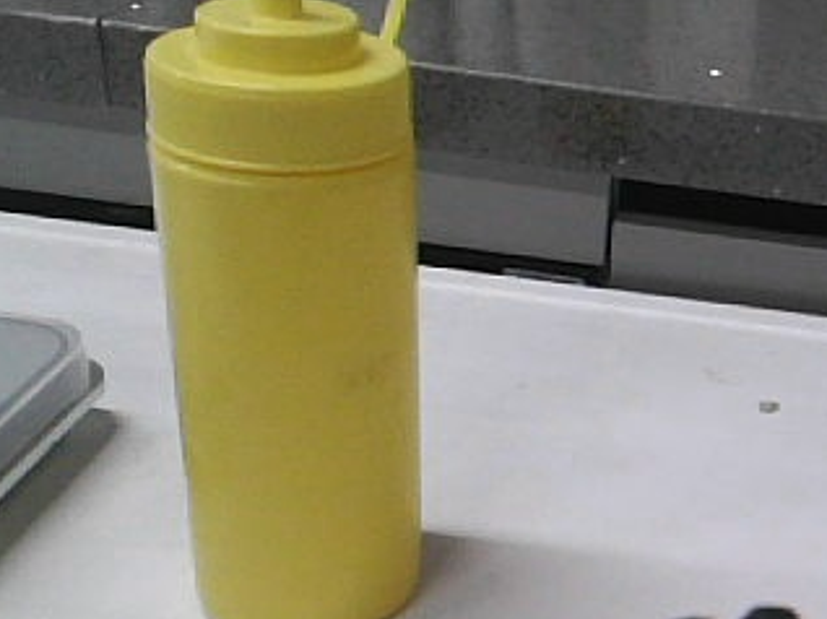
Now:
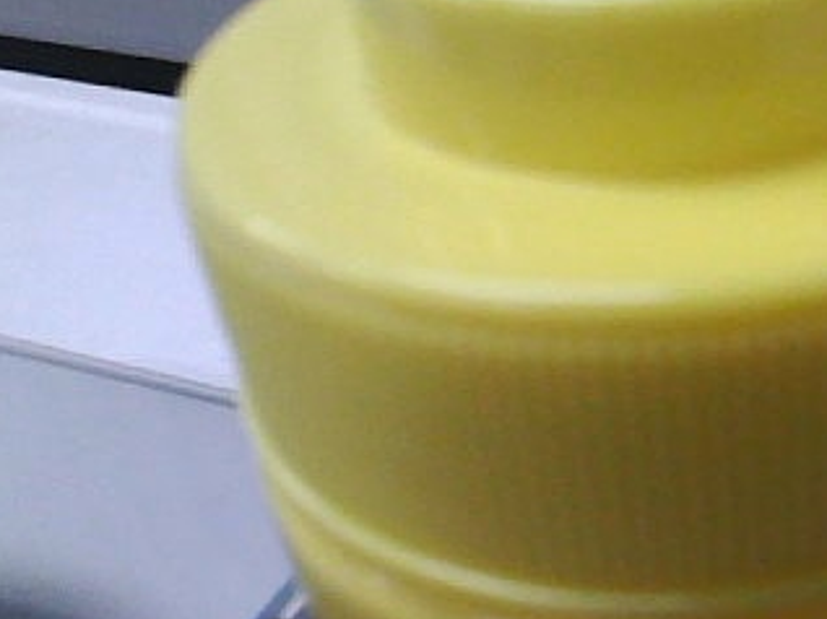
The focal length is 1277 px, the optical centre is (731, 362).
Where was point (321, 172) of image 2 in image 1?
[194, 69]
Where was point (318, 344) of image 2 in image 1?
[195, 105]
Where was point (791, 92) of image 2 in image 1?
[310, 58]
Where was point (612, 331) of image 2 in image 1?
[271, 98]
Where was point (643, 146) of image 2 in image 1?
[275, 66]
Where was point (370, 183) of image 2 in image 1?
[207, 71]
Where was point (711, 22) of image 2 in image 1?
[291, 40]
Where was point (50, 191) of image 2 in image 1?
out of view
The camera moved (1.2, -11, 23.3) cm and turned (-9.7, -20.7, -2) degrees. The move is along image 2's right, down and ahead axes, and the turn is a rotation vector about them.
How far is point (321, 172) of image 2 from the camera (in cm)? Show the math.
Match in image 1: (194, 69)
Lens distortion: small
Corrected for the turn = (194, 69) rotated by (9.7, 20.7, 2) degrees = (684, -149)
Parallax in x = 684 − 321 = 363 px
Pixels from centre = 684 − 731 = -47 px
Depth = (focal length × move right − pixels from centre × move ahead) ÷ parallax = (1277 × 1.2 − (-47) × 23.3) ÷ 363 = (1532.4 − (-1095.1)) ÷ 363 = 2627.5 ÷ 363 = 7.2 cm
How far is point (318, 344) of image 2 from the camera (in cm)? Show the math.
Match in image 1: (195, 105)
Lens distortion: small
Corrected for the turn = (195, 105) rotated by (9.7, 20.7, 2) degrees = (685, -112)
Parallax in y = -112 − 344 = -456 px
Pixels from centre = -112 − 362 = -474 px
Depth = (focal length × move down − pixels from centre × move ahead) ÷ parallax = (1277 × (-11) − (-474) × 23.3) ÷ (-456) = (-14047 − (-11044.2)) ÷ (-456) = -3002.8 ÷ (-456) = 6.6 cm
